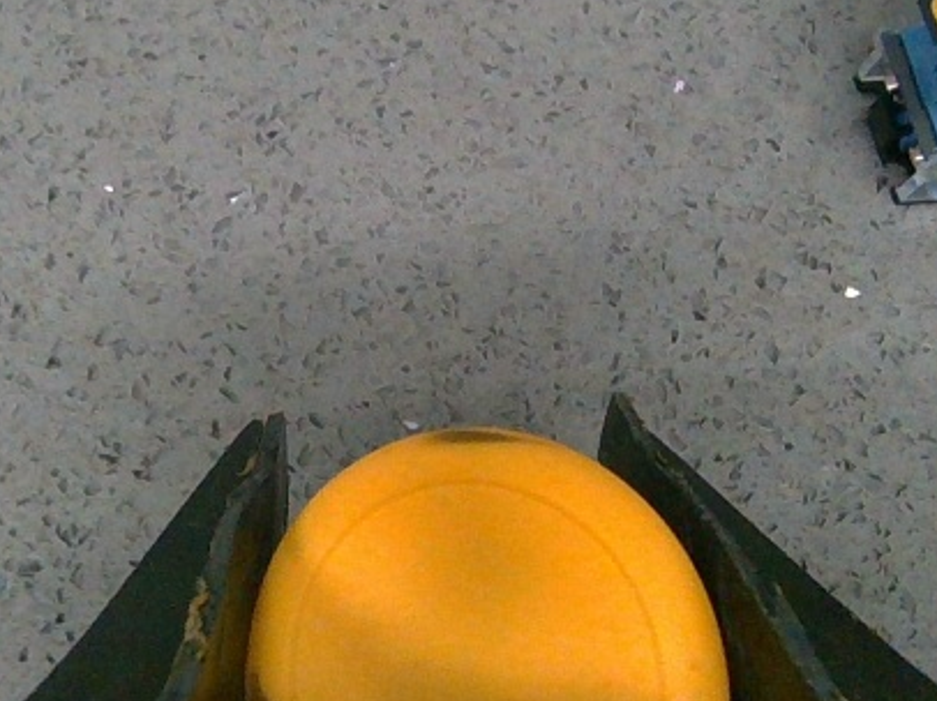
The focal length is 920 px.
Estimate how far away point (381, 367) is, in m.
0.161
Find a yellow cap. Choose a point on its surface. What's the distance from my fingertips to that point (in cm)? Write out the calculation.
Where the fingertips would meet: at (424, 438), depth ≈ 10.2 cm
Yellow cap: at (485, 612), depth ≈ 7.1 cm
Ahead = object depth - fingertip depth = 7.1 - 10.2 = -3.1 cm
Right of the fingertips ≈ 0.2 cm
Down from the fingertips ≈ 0.7 cm
Distance = √(ahead² + right² + down²) = √((-3.1)² + 0.2² + 0.7²) = 3.2 cm
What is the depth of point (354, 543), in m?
0.075
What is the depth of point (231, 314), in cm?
16.7
